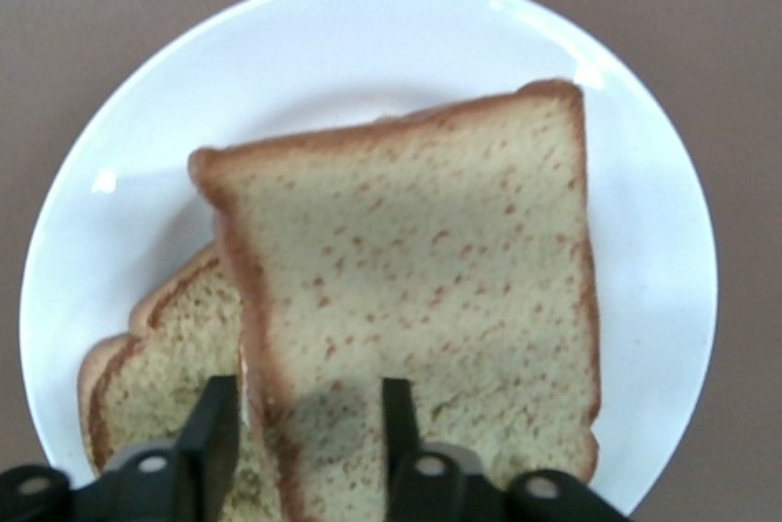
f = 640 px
Question: How far to go forward till I'm level with the smaller slice at pixel 161,363?
A) 47 mm
B) 76 mm
C) 29 mm
Answer: C

Question: How far across, left or right, is the smaller slice at pixel 161,363 from the jaws?
A) left by 47 mm
B) right by 47 mm
Answer: A

Question: If I want the jaws centered on the smaller slice at pixel 161,363 vertically in the wrist view, how far up or down do I go (mm)?
Answer: up by 2 mm

